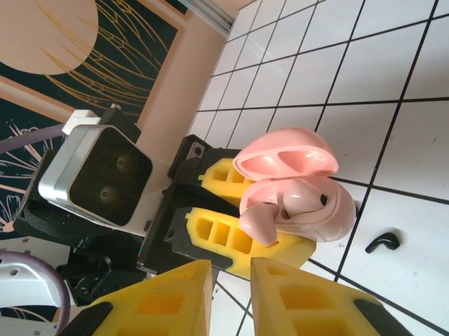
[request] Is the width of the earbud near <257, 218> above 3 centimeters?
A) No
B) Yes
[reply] A) No
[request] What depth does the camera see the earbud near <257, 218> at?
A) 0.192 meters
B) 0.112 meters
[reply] B) 0.112 meters
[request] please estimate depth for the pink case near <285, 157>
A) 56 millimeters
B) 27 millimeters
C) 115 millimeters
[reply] C) 115 millimeters
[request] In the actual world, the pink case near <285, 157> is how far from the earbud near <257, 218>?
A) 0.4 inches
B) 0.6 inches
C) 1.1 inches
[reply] C) 1.1 inches
